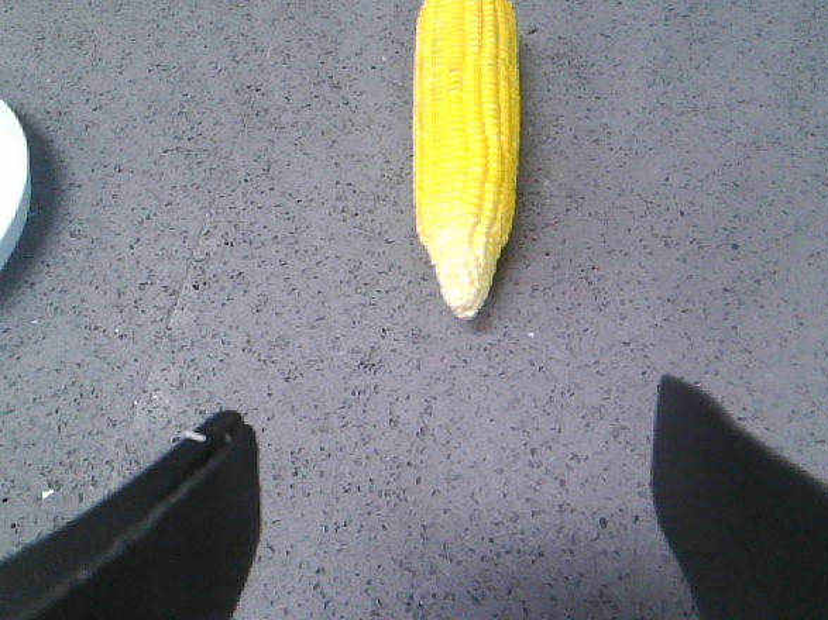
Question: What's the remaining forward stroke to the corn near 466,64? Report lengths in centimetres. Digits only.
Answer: 22.2

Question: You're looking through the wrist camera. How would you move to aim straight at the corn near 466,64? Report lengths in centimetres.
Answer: right by 0.4 and up by 4.6

